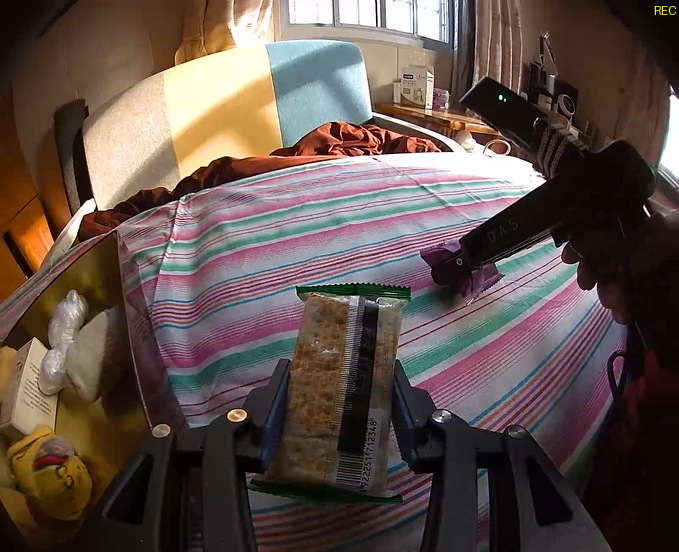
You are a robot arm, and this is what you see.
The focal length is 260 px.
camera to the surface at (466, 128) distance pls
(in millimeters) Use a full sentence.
From the viewpoint of this photo, the surface at (466, 128) is 784 millimetres away.
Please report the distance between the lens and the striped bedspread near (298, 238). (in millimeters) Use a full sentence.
The estimated depth of the striped bedspread near (298, 238) from the camera is 262 millimetres.
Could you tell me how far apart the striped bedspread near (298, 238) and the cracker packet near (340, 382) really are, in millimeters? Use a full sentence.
The cracker packet near (340, 382) lies at a distance from the striped bedspread near (298, 238) of about 191 millimetres.
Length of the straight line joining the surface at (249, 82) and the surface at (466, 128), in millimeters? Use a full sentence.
The direct distance between the surface at (249, 82) and the surface at (466, 128) works out to 833 millimetres.
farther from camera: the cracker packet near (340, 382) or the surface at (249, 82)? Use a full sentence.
Between the cracker packet near (340, 382) and the surface at (249, 82), the object deeper in the scene is the surface at (249, 82).
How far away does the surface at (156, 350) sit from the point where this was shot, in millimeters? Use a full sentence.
Measured from the camera, the surface at (156, 350) is 162 millimetres away.
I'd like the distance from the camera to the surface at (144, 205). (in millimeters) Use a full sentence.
Looking through the camera, the surface at (144, 205) is about 405 millimetres away.
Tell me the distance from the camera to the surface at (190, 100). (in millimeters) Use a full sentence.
The surface at (190, 100) lies at roughly 585 millimetres from the camera.
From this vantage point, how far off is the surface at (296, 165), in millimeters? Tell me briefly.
The depth of the surface at (296, 165) is 423 millimetres.
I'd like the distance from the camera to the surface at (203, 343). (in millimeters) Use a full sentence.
The surface at (203, 343) appears at a camera distance of 179 millimetres.
